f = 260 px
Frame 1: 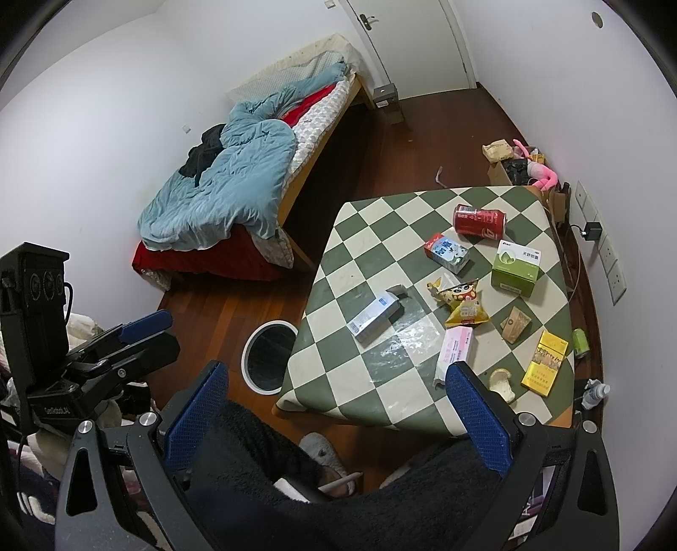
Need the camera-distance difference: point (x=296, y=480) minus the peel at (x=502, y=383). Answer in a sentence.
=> The depth of point (x=296, y=480) minus the depth of the peel at (x=502, y=383) comes out to 8.9cm.
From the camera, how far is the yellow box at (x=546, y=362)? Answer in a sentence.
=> The yellow box at (x=546, y=362) lies at roughly 31.0cm from the camera.
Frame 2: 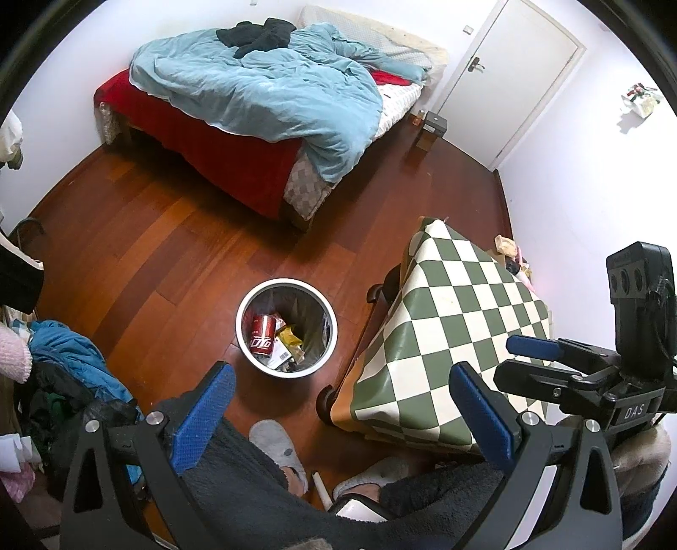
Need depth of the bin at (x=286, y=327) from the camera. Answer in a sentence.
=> The depth of the bin at (x=286, y=327) is 78.4cm.
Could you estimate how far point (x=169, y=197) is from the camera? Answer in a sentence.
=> The depth of point (x=169, y=197) is 96.9cm.
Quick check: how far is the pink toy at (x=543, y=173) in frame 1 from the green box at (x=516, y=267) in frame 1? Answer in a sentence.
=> The green box at (x=516, y=267) in frame 1 lies at a distance from the pink toy at (x=543, y=173) in frame 1 of about 78.1cm.
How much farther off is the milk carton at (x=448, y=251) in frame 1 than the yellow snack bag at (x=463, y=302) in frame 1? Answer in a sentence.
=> From the camera, the milk carton at (x=448, y=251) in frame 1 is more distant than the yellow snack bag at (x=463, y=302) in frame 1 by 8.6cm.
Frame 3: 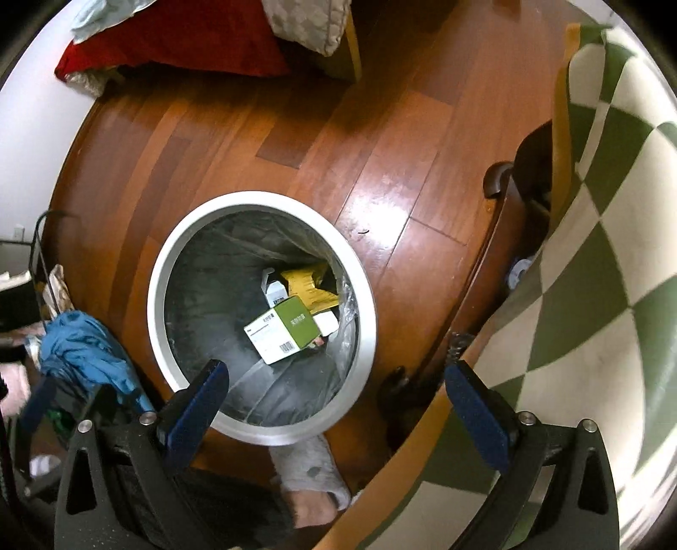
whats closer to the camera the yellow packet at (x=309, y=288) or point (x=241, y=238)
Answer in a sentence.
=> Between the yellow packet at (x=309, y=288) and point (x=241, y=238), the one more in the foreground is point (x=241, y=238).
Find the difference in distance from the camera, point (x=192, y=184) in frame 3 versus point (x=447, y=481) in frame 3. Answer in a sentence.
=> The extra depth of point (x=192, y=184) in frame 3 over point (x=447, y=481) in frame 3 is 43.4cm.
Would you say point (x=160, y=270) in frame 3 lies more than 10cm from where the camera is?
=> yep
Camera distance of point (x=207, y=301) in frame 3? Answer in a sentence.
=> Point (x=207, y=301) in frame 3 sits 32.4cm from the camera.
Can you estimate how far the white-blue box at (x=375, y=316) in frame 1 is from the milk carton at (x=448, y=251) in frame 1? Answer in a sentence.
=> Going straight from the milk carton at (x=448, y=251) in frame 1 to the white-blue box at (x=375, y=316) in frame 1 covers 19.3cm.
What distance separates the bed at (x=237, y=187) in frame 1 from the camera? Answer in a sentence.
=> The bed at (x=237, y=187) in frame 1 appears at a camera distance of 96.8cm.
